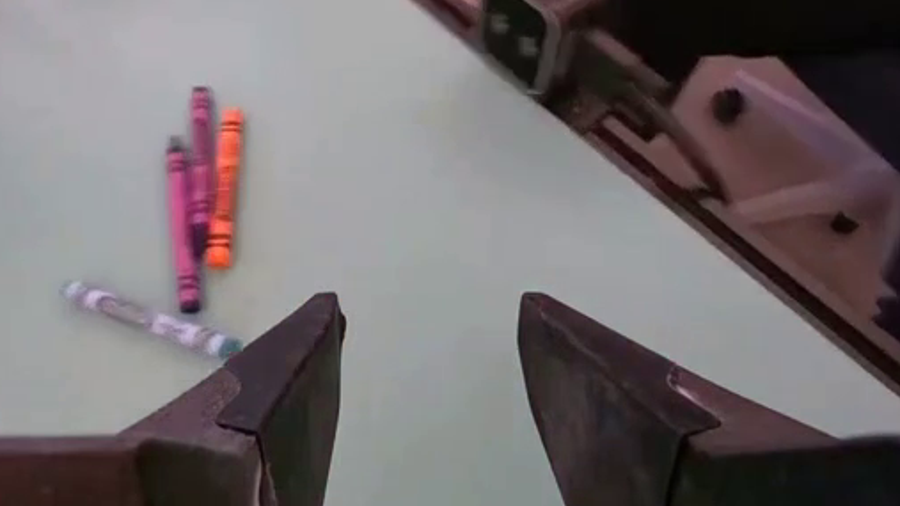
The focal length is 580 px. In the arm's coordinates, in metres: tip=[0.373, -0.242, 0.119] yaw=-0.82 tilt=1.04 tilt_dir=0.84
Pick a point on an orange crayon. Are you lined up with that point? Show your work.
Orange crayon: pixel (219, 253)
Going straight down, the gripper lands at: (453, 472)
Gap right in the image ≈ -0.086 m
Gap up in the image ≈ 0.082 m
Image right, in the arm's axes = (cos(yaw), sin(yaw)) = (cos(-0.82), sin(-0.82)) = (0.682, -0.731)
Image up, in the arm's axes = (-sin(yaw), cos(yaw)) = (0.731, 0.682)
Move = gap right * image right + gap up * image up = -0.086 * (0.682, -0.731) + 0.082 * (0.731, 0.682) = (0.001, 0.119) m
New position = tip + move = (0.373, -0.242) + (0.001, 0.119) = (0.374, -0.123) m
Distance to move = sqrt(0.001^2 + 0.119^2) = 0.119 m
Lined up (within 0.02 m)? 0.119 >= 0.02, so no
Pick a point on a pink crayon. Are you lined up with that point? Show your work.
Pink crayon: pixel (176, 153)
Going straight down, the gripper lands at: (453, 472)
Gap right in the image ≈ -0.113 m
Gap up in the image ≈ 0.134 m
Image right, in the arm's axes = (cos(yaw), sin(yaw)) = (cos(-0.82), sin(-0.82)) = (0.682, -0.731)
Image up, in the arm's axes = (-sin(yaw), cos(yaw)) = (0.731, 0.682)
Move = gap right * image right + gap up * image up = -0.113 * (0.682, -0.731) + 0.134 * (0.731, 0.682) = (0.021, 0.174) m
New position = tip + move = (0.373, -0.242) + (0.021, 0.174) = (0.394, -0.068) m
Distance to move = sqrt(0.021^2 + 0.174^2) = 0.175 m
Lined up (within 0.02 m)? 0.175 >= 0.02, so no
